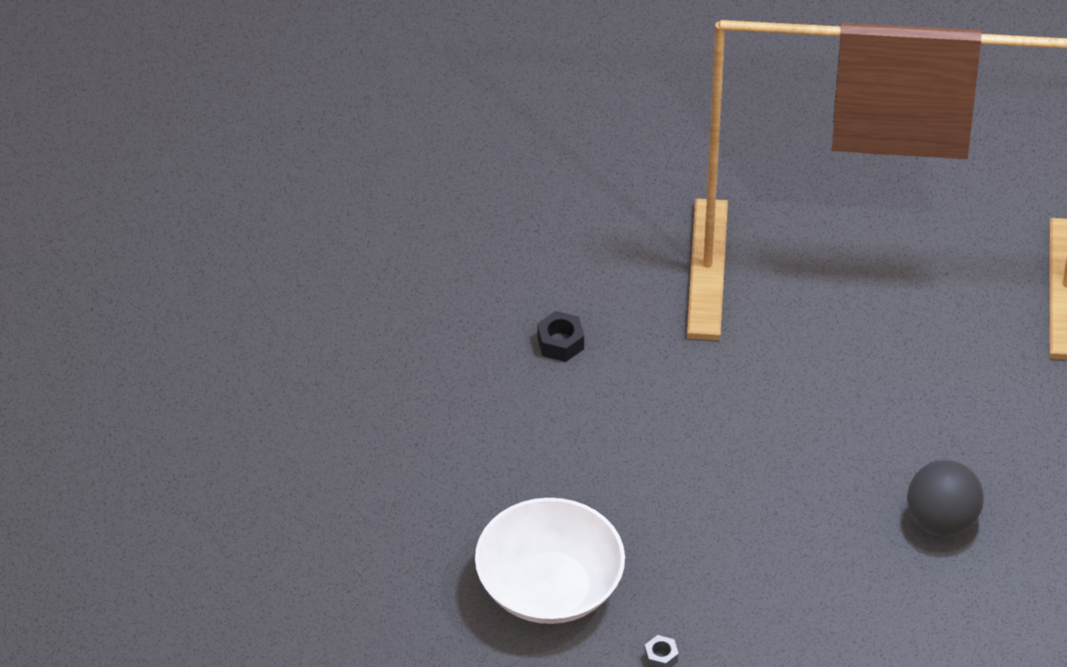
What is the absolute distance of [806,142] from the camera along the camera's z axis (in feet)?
14.330

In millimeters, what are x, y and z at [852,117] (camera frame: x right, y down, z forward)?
(278, -189, 4077)

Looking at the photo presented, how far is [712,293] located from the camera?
13.899 ft

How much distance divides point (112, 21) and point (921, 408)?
882 mm

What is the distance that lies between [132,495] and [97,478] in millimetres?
37

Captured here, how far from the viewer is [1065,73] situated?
442.4cm

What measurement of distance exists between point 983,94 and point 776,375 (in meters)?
0.397

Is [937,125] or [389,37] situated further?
[389,37]

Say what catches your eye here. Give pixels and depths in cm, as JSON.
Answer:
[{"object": "bowl", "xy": [549, 559], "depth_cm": 405.8}, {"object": "nut", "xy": [560, 326], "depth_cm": 421.5}]

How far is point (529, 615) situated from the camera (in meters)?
3.973

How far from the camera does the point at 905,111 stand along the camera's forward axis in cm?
406.6

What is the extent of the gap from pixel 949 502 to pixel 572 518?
0.326 meters

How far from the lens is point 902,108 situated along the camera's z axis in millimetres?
4064

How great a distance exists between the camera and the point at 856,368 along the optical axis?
13.773 feet

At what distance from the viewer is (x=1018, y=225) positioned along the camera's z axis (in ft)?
14.124

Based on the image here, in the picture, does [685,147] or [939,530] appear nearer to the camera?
[939,530]

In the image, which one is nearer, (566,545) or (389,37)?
(566,545)

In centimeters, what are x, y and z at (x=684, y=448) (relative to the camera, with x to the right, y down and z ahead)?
(13.4, 10.2, 414.0)
